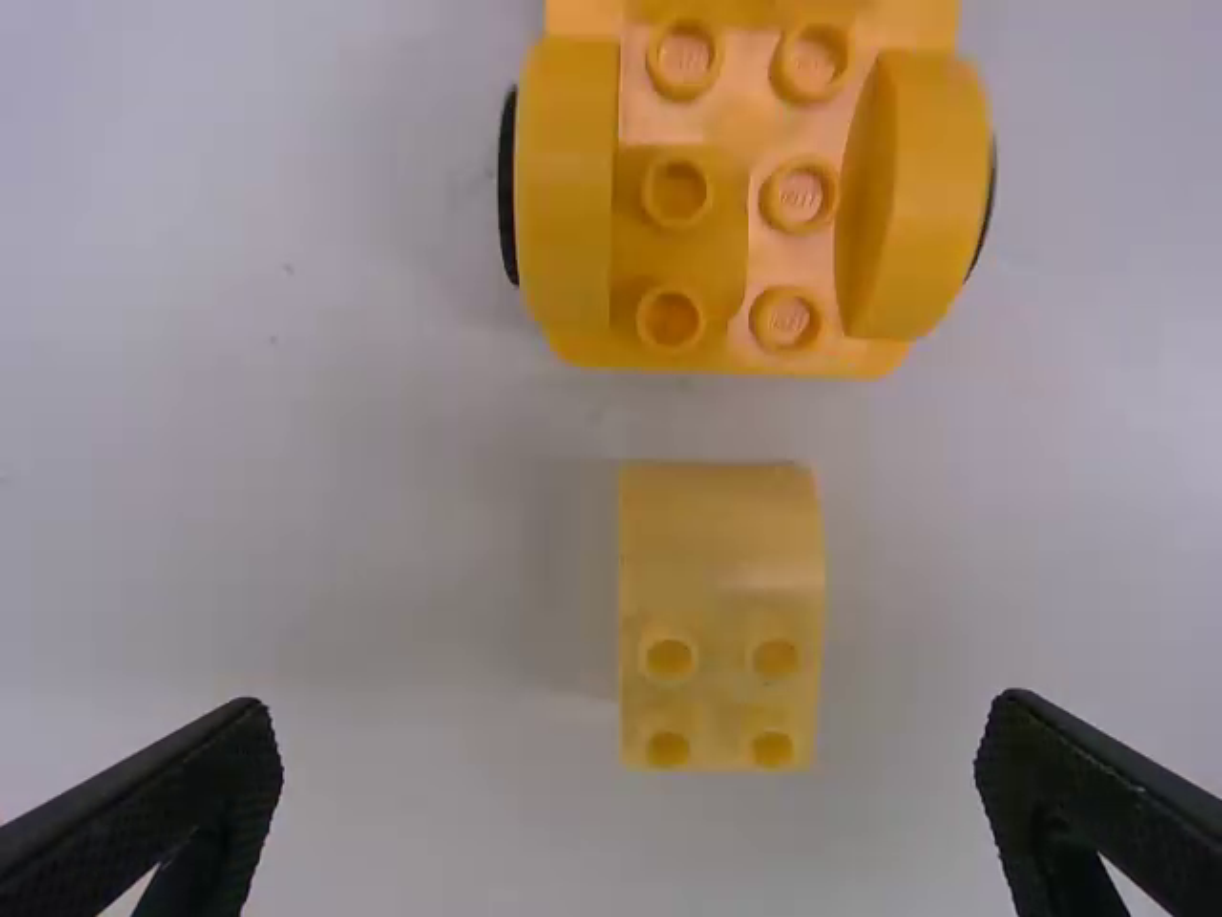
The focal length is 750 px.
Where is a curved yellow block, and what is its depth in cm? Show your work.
Location: (724, 612)
Edges: (722, 465), (722, 770)
Size in the image = 770 - 465 = 305 px
True size: about 5.0 cm
Distance = focal length * true size / size in the image = 750 * 5.0 / 305 = 12.3 cm
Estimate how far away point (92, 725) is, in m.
0.147
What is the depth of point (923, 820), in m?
0.153
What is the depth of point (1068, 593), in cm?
13.7
